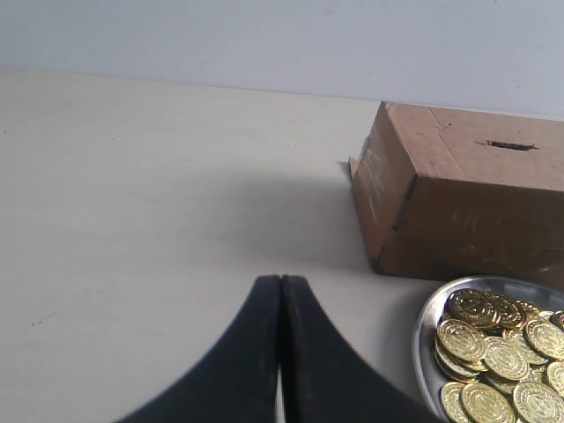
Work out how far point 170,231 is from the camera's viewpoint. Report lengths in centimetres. 38.7 centimetres
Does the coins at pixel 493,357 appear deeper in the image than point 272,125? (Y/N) N
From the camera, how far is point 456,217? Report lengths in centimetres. 33.6 centimetres
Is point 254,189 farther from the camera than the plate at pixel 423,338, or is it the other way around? point 254,189
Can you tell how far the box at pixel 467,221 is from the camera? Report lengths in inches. 13.3 inches
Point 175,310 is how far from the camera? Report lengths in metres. 0.319 metres
